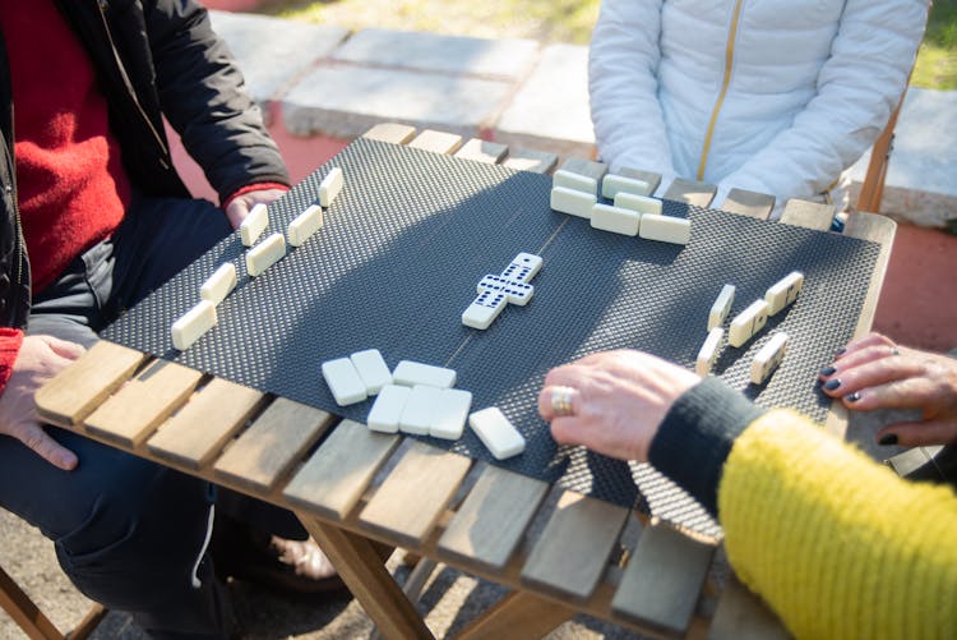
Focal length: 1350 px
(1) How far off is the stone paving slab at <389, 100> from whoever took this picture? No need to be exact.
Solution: 201 cm
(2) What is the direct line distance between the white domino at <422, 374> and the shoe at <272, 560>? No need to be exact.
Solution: 50 cm
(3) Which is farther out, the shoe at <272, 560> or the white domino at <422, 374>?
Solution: the shoe
